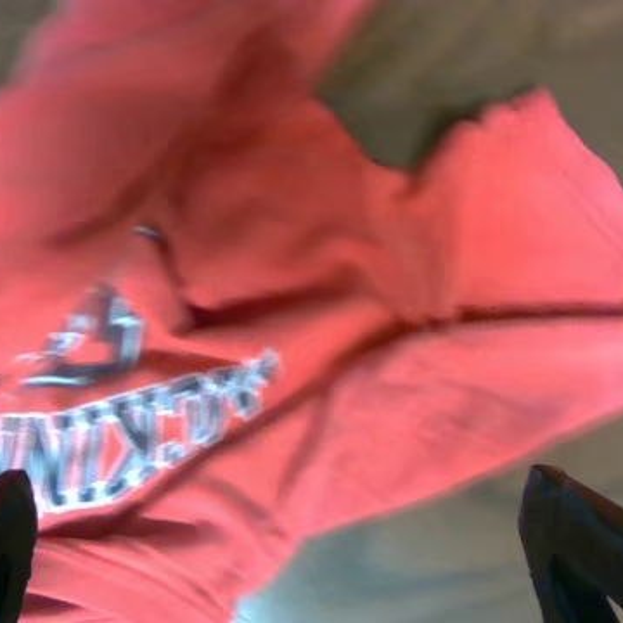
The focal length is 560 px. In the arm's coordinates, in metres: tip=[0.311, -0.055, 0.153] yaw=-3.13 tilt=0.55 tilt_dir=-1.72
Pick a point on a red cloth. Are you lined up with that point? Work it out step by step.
Red cloth: pixel (411, 322)
Going straight down, the gripper lands at: (238, 427)
Gap right in the picture ≈ 0.082 m
Gap up in the picture ≈ 0.049 m
Picture right, in the arm's axes = (cos(yaw), sin(yaw)) = (cos(-3.13), sin(-3.13)) = (-1.000, -0.012)
Picture up, in the arm's axes = (-sin(yaw), cos(yaw)) = (0.012, -1.000)
Move = gap right × picture right + gap up × picture up = 0.082 × (-1.000, -0.012) + 0.049 × (0.012, -1.000) = (-0.081, -0.050) m
Target = tip + move = (0.311, -0.055) + (-0.081, -0.050) = (0.230, -0.105) m
Length of the move = √((-0.081)² + (-0.050)²) = 0.095 m
Lined up (within 0.02 m)? 0.095 ≥ 0.02, so no
